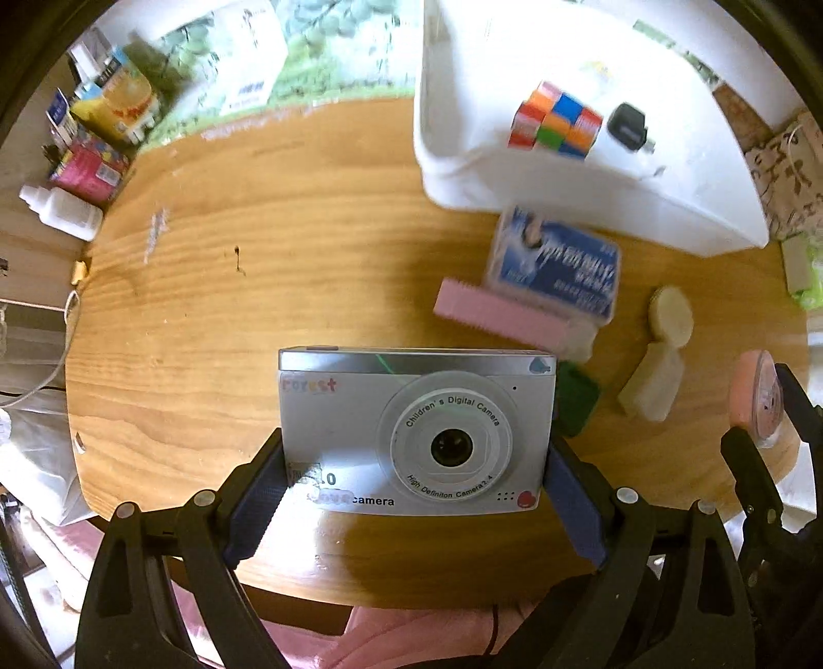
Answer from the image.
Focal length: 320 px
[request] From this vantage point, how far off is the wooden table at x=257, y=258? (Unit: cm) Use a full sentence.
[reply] Measured from the camera, the wooden table is 20.9cm away.
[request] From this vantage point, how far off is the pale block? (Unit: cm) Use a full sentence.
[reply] Measured from the camera, the pale block is 18.0cm away.
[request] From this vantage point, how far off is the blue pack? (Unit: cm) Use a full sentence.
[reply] Measured from the camera, the blue pack is 17.5cm away.
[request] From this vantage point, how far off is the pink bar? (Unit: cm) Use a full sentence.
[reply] Measured from the camera, the pink bar is 18.4cm away.
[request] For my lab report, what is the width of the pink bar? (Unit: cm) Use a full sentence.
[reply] The pink bar has a width of 2.2cm.
